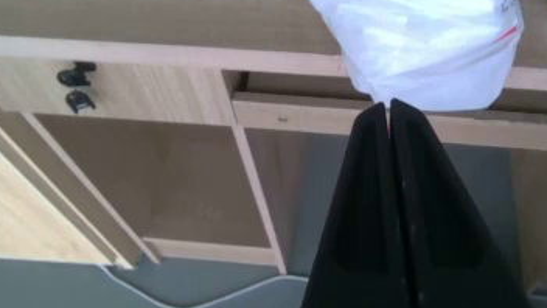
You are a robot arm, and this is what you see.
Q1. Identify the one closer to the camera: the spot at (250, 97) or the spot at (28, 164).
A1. the spot at (250, 97)

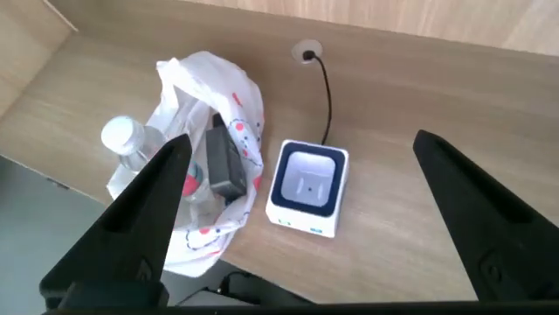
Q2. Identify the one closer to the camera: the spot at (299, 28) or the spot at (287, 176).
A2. the spot at (287, 176)

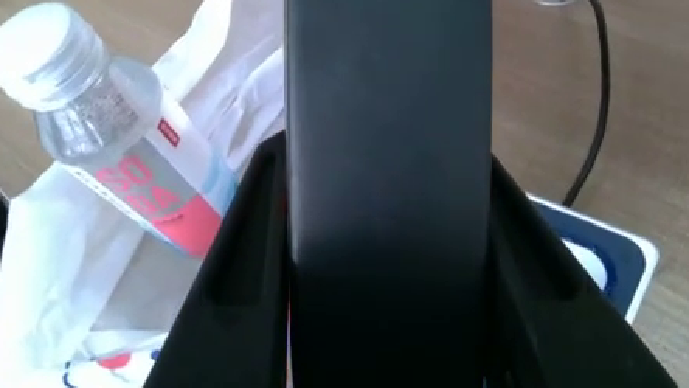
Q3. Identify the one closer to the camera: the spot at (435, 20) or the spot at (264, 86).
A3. the spot at (435, 20)

